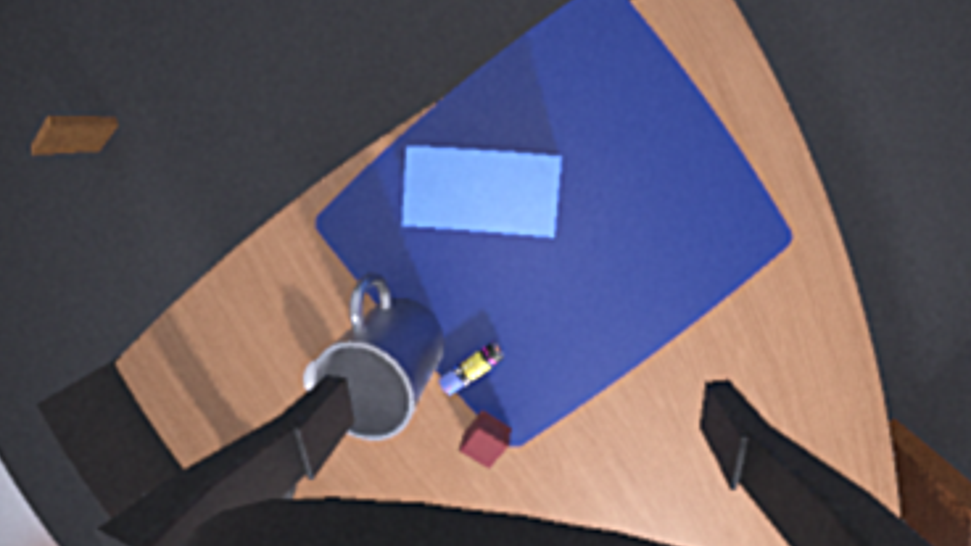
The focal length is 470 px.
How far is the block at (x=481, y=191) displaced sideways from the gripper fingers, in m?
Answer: 0.048 m left or so.
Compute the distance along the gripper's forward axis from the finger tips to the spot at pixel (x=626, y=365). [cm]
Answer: 29.4 cm ahead.
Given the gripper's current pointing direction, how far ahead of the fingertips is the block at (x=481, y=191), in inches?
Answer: Something like 9.4 in.
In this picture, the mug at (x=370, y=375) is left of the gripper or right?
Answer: From what I can see, left.
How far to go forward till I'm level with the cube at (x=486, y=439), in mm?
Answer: Around 254 mm forward.
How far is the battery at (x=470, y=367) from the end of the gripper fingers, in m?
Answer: Roughly 0.302 m.
